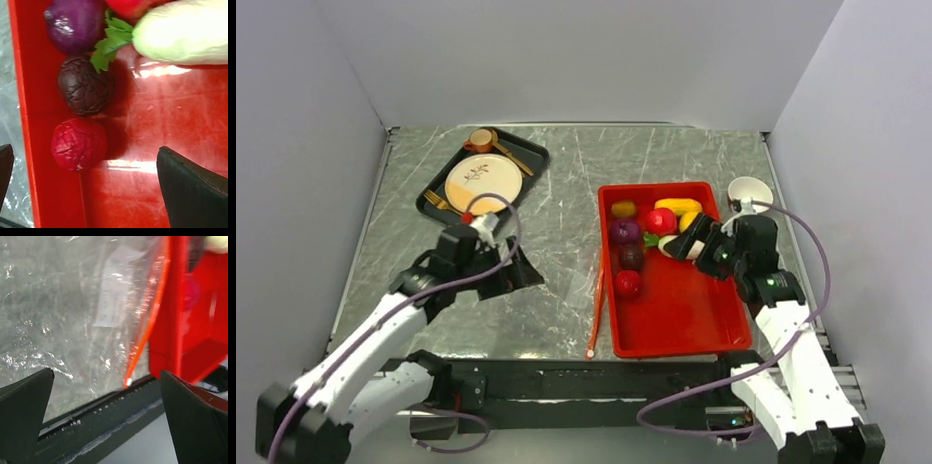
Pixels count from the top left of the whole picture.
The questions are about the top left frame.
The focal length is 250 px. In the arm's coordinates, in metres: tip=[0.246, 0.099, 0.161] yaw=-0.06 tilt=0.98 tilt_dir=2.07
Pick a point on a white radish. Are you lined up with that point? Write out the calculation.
White radish: at (215, 25)
Where the gripper would land, going straight down: (174, 127)
Error right in the image ≈ 0.047 m
Error up in the image ≈ 0.085 m
Image right, in the arm's axes = (cos(yaw), sin(yaw)) = (cos(-0.06), sin(-0.06)) = (0.998, -0.060)
Image up, in the arm's axes = (-sin(yaw), cos(yaw)) = (0.060, 0.998)
Move = error right × image right + error up × image up = 0.047 × (0.998, -0.060) + 0.085 × (0.060, 0.998) = (0.052, 0.082) m
Target = tip + move = (0.246, 0.099) + (0.052, 0.082) = (0.298, 0.181) m
Distance to move = √(0.052² + 0.082²) = 0.097 m
Lined up (within 0.02 m)? 0.097 ≥ 0.02, so no
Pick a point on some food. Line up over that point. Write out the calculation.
Food: at (81, 143)
Where the gripper would land, going straight down: (174, 127)
Error right in the image ≈ -0.077 m
Error up in the image ≈ -0.019 m
Image right, in the arm's axes = (cos(yaw), sin(yaw)) = (cos(-0.06), sin(-0.06)) = (0.998, -0.060)
Image up, in the arm's axes = (-sin(yaw), cos(yaw)) = (0.060, 0.998)
Move = error right × image right + error up × image up = -0.077 × (0.998, -0.060) + (-0.019) × (0.060, 0.998) = (-0.078, -0.014) m
Target = tip + move = (0.246, 0.099) + (-0.078, -0.014) = (0.168, 0.085) m
Distance to move = √((-0.078)² + (-0.014)²) = 0.079 m
Lined up before the move (within 0.02 m)? 0.079 ≥ 0.02, so no
